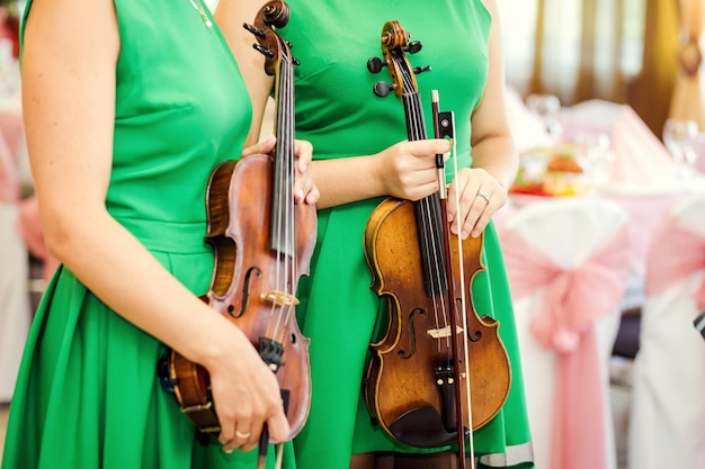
[request] Before I do anything, I need to know how wide the violin neck seen at column 427, row 208 is. Use m.
[reply] 0.03 m
[request] is the wine glass seen at column 681, row 142 thinner than 0.15 m across
[reply] yep
[request] hmm, the violin neck seen at column 427, row 208 or the violin seen at column 427, row 298, which one is actually larger
[reply] the violin
[request] Compute the depth of the violin seen at column 427, row 298 in camera coordinates. Use m.
[reply] 1.84 m
